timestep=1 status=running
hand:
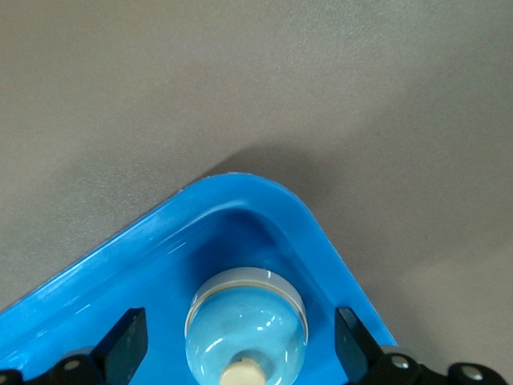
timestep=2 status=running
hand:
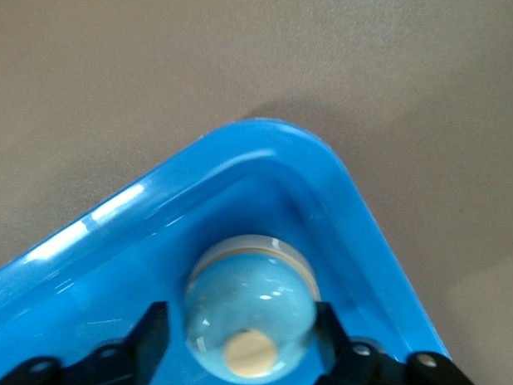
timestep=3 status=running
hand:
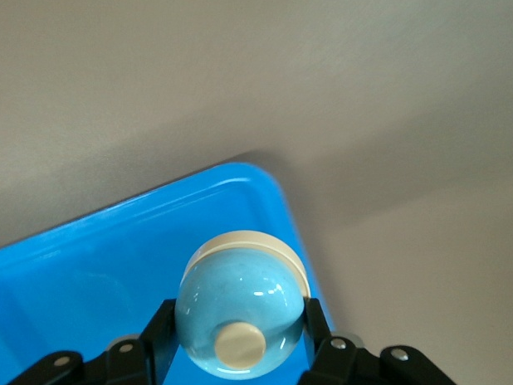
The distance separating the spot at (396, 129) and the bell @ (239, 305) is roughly 201 millimetres.
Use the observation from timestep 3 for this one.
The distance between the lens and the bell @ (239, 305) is 125 millimetres.
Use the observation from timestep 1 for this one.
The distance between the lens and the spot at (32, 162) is 160 millimetres.
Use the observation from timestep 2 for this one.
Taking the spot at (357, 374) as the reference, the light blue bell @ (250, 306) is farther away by 32 millimetres.
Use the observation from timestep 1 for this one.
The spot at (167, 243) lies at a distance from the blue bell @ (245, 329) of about 57 millimetres.
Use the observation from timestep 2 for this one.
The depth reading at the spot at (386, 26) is 132 millimetres.
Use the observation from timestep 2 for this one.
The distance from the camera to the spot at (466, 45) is 133 millimetres.
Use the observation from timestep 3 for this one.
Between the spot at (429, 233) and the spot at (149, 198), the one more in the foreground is the spot at (149, 198).
